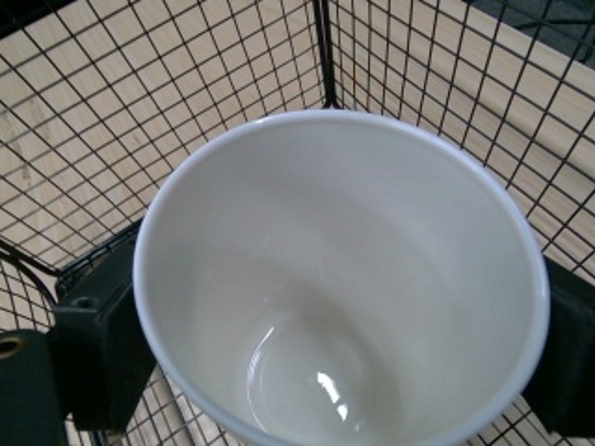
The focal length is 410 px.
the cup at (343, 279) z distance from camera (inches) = 4.3
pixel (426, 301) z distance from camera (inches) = 3.7
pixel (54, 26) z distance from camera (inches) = 14.7
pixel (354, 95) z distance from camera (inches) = 9.9
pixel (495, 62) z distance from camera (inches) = 10.2
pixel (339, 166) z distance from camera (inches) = 3.4
